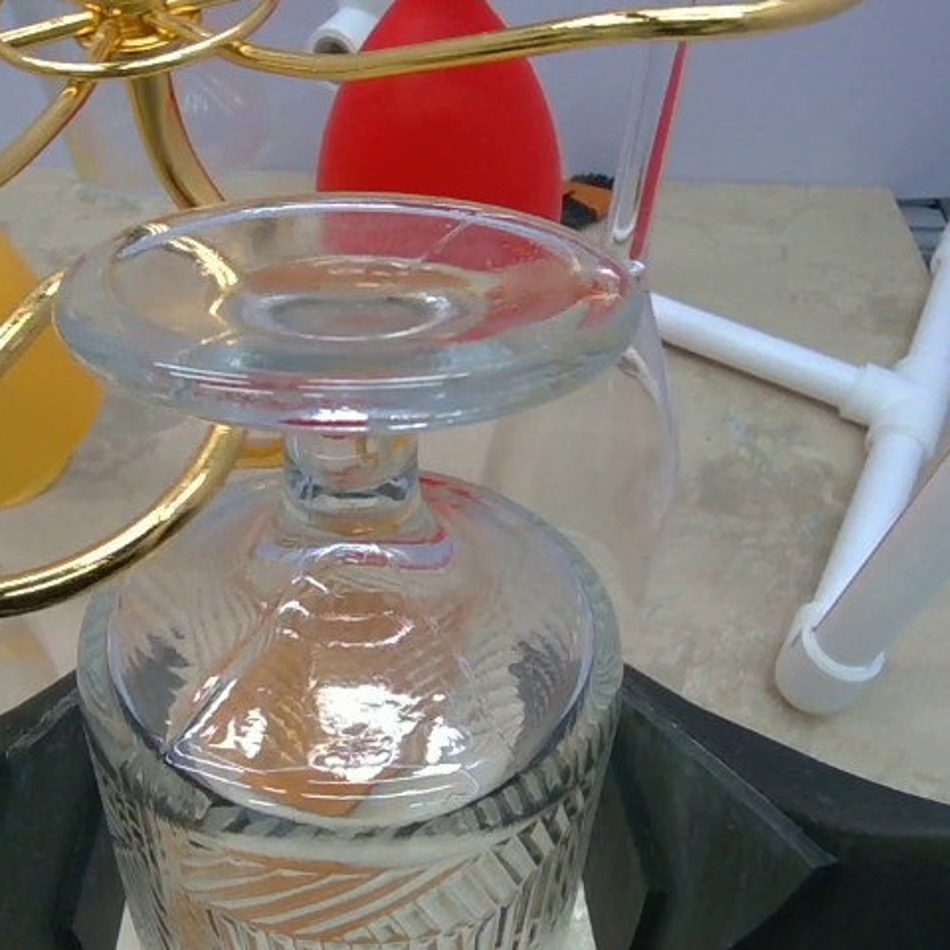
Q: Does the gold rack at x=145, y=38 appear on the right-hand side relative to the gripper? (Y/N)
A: N.
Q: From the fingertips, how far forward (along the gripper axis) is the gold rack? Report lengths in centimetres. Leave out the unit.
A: 9.5
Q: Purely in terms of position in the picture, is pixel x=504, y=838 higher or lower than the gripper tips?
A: Lower.
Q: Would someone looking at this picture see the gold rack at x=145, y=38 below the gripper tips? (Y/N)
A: N.
